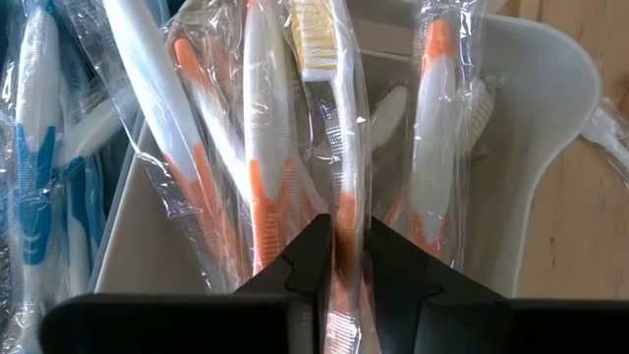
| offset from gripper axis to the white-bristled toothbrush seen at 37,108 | Left by 12.8cm / up by 3.8cm. |
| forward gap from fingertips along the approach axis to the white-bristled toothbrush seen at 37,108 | 3.9cm. |
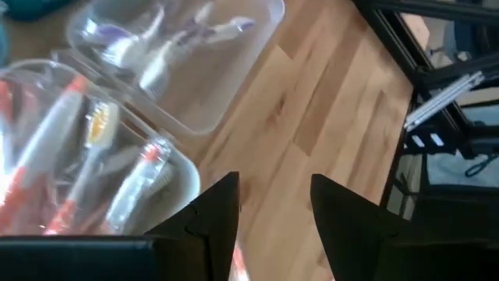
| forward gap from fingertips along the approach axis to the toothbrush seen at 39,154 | 3.5cm. |
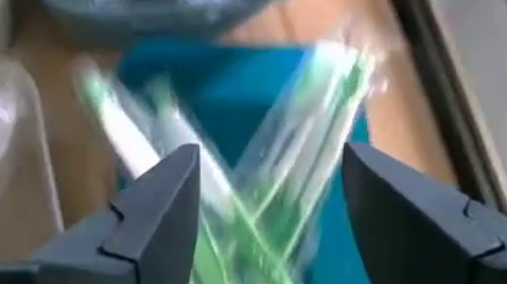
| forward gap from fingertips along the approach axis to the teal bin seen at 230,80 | 13.0cm. |
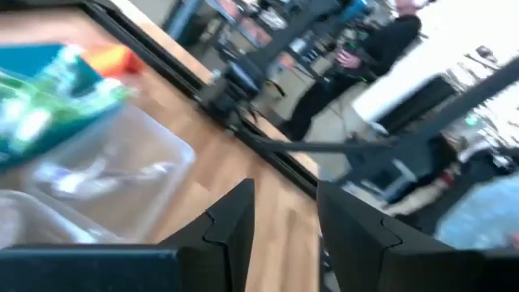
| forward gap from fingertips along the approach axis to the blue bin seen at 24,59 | 25.4cm. |
